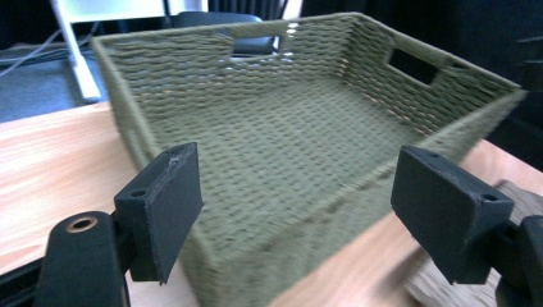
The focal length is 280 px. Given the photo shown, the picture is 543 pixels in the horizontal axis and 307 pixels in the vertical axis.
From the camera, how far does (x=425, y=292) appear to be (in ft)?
0.756

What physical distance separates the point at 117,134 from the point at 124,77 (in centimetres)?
7.8

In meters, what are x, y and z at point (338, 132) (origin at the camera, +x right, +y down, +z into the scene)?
(0.095, -0.031, 0.396)

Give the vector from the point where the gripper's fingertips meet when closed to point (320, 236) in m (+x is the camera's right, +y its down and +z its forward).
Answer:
(0.023, 0.047, 0.072)

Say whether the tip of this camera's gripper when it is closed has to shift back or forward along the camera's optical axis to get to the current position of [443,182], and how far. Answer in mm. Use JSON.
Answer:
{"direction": "back", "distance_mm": 38}

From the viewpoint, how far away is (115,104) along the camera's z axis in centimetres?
25.5

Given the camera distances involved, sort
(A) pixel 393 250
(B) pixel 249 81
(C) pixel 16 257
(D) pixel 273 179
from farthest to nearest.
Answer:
(B) pixel 249 81, (D) pixel 273 179, (A) pixel 393 250, (C) pixel 16 257

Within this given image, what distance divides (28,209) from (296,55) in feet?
1.213

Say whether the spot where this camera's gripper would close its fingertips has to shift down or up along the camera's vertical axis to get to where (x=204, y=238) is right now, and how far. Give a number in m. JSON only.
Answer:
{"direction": "down", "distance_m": 0.031}

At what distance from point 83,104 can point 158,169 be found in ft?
5.158

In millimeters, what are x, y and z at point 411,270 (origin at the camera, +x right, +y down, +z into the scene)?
(130, 109, 257)

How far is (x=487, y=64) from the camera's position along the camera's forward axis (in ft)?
3.383

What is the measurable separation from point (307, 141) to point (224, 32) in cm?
17.0

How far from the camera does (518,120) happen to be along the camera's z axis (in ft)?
2.960

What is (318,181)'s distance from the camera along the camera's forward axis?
0.323 metres

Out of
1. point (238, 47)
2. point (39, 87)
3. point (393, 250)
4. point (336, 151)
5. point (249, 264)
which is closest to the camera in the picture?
point (249, 264)

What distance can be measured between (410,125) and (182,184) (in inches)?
16.62

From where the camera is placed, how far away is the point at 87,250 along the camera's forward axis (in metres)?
0.055

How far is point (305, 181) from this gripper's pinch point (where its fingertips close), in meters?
0.210

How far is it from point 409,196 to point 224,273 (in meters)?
0.087

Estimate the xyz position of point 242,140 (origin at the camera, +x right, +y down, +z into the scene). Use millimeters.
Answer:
(-37, -18, 357)

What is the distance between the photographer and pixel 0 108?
4.108 feet

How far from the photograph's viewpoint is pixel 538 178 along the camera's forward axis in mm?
383

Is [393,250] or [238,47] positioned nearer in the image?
[393,250]

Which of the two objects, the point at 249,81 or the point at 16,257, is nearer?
the point at 16,257

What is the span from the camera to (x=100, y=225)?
0.202ft

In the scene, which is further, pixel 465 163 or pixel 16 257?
pixel 465 163
